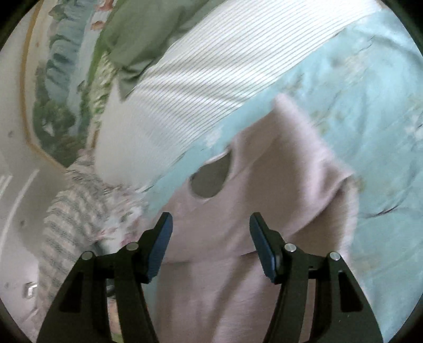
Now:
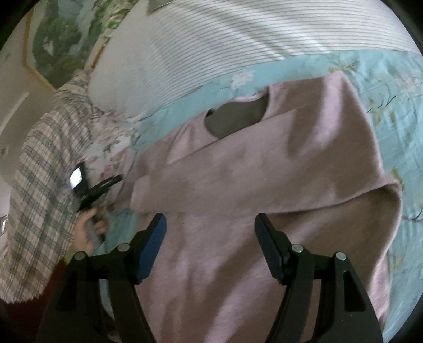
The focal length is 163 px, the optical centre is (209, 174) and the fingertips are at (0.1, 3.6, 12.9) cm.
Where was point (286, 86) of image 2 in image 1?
[244, 135]
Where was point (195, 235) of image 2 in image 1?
[198, 278]
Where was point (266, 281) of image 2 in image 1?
[251, 302]
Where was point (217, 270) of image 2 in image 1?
[216, 300]
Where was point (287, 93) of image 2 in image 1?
[246, 140]
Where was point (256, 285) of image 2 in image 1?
[243, 307]
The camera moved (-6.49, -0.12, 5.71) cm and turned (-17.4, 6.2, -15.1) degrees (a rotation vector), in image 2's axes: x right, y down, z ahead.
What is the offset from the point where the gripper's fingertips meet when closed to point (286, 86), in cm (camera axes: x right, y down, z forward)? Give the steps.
Same point in image 1: (244, 135)
Lens distortion: too large to triangulate
Depth: about 23.7 cm
Right of the camera: about 13.8 cm
Down from the camera: about -15.7 cm
From the fingertips = (right, down, depth) - fingertips = (13.8, -15.7, 23.7) - (0.1, 3.6, 12.9) = (13.7, -19.3, 10.8) cm
Between the fingers? no
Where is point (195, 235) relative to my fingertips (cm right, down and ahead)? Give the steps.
Same point in image 1: (198, 278)
Lens distortion: too large to triangulate
Depth: about 22.2 cm
Right of the camera: about -2.0 cm
Down from the camera: about 8.8 cm
From the fingertips = (right, down, depth) - fingertips = (-2.0, 8.8, 22.2) - (0.1, 3.6, 12.9) = (-2.1, 5.2, 9.3) cm
Between the fingers? no
